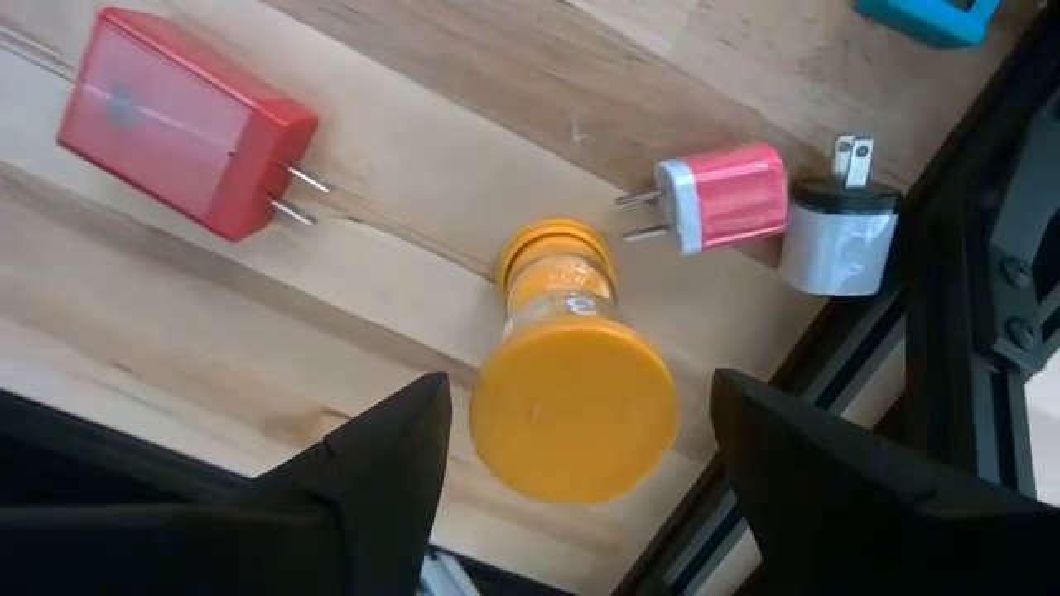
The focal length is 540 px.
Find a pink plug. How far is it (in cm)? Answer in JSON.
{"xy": [724, 197], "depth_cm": 16.4}
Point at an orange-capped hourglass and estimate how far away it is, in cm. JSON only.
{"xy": [572, 394], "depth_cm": 10.3}
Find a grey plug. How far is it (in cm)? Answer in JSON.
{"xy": [840, 242], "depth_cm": 16.9}
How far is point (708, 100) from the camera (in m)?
0.181
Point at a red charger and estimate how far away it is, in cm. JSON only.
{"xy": [184, 139], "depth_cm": 15.5}
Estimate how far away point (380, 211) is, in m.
0.192
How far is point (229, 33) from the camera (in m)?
0.170
